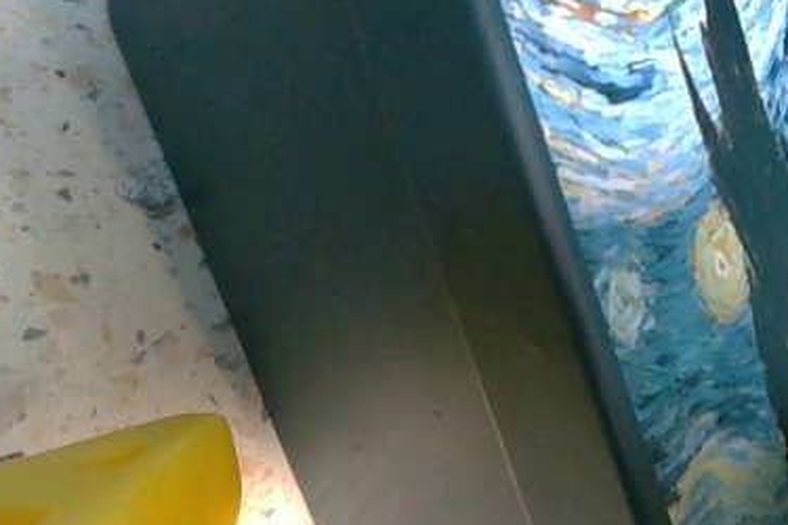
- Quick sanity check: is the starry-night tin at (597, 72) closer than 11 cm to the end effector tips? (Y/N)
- Y.
